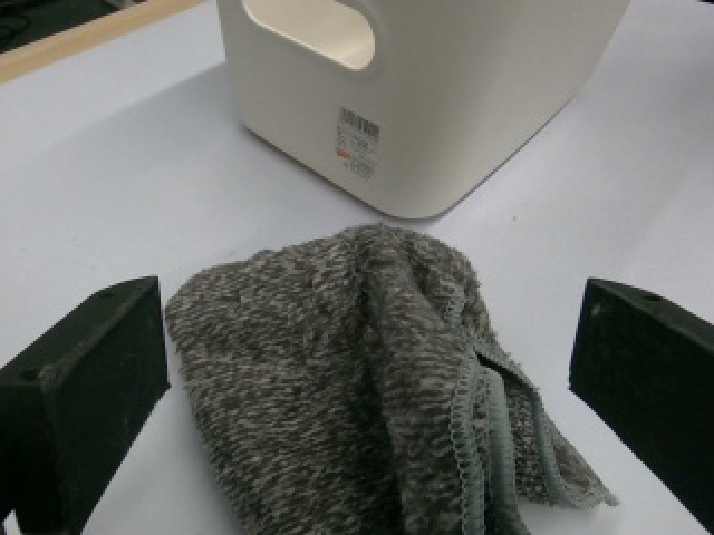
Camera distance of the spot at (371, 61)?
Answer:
About 8 in from the camera.
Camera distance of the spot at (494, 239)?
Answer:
About 11 in from the camera.
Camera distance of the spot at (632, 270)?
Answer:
About 11 in from the camera.
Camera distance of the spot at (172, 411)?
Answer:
About 8 in from the camera.
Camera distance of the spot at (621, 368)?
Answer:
About 4 in from the camera.
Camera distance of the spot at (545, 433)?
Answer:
About 7 in from the camera.
